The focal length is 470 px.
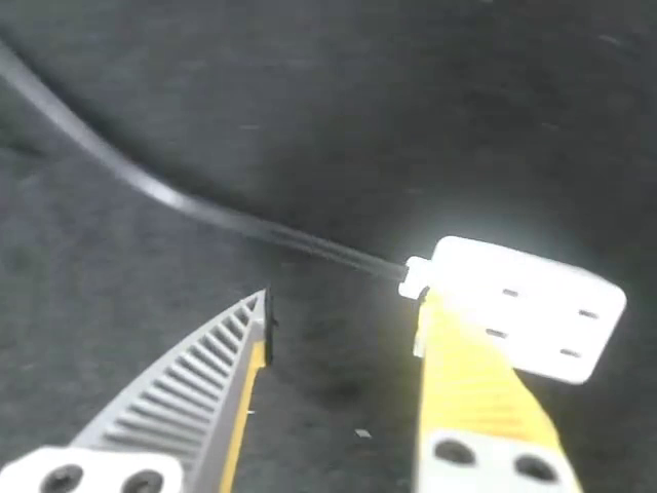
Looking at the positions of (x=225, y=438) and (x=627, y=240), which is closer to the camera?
(x=225, y=438)

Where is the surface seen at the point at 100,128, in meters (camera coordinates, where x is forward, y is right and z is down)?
(0.131, -0.061, -0.031)

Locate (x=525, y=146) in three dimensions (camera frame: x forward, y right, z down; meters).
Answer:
(0.139, 0.062, -0.028)

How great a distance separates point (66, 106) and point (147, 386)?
0.278 feet

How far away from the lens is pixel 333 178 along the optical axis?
5.44 inches

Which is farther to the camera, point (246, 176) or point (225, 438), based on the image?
point (246, 176)

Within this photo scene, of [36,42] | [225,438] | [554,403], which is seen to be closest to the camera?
[225,438]

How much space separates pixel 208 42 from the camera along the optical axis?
0.424 feet

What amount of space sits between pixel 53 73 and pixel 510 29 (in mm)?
127

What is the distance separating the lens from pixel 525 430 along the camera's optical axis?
8.1 cm

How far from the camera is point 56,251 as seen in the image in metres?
0.14

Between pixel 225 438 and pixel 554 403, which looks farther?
pixel 554 403

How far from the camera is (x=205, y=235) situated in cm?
13.9

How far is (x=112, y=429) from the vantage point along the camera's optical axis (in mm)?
80

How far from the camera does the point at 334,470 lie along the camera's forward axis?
6.22 inches

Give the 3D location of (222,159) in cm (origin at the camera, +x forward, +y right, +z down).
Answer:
(13.5, -2.7, -2.3)

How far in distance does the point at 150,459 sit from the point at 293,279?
0.08 meters

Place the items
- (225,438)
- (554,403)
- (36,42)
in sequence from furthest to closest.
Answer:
(554,403) > (36,42) > (225,438)

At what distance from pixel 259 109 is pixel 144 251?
54 mm

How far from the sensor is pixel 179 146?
13.4cm

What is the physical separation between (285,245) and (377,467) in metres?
0.08

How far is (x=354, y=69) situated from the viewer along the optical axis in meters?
0.13

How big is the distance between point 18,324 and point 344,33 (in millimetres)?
128
